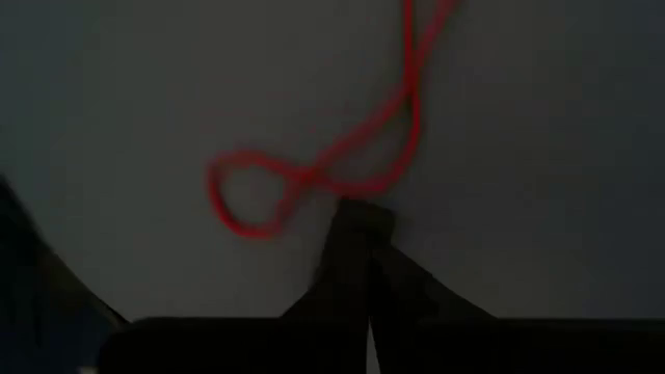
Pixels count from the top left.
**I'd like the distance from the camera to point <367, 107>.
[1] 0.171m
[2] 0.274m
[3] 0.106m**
3

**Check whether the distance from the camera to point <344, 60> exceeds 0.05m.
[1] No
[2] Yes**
2

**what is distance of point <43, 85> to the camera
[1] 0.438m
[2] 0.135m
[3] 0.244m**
2

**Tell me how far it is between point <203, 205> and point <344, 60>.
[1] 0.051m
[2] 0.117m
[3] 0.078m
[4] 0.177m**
3

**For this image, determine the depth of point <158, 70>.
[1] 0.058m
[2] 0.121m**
2

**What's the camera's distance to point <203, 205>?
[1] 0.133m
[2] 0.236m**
1

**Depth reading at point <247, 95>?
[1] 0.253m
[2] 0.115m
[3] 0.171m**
2

